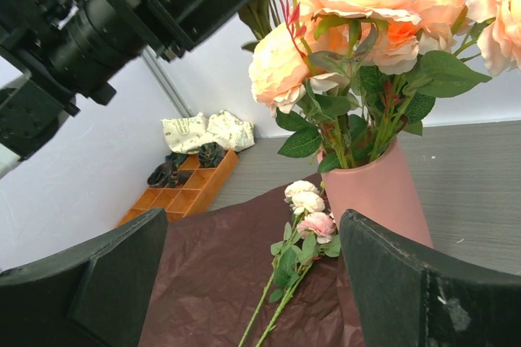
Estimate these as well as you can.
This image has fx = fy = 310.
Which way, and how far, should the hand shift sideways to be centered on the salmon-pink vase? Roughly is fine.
Right: 12 centimetres.
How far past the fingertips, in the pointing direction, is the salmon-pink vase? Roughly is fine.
12 centimetres.
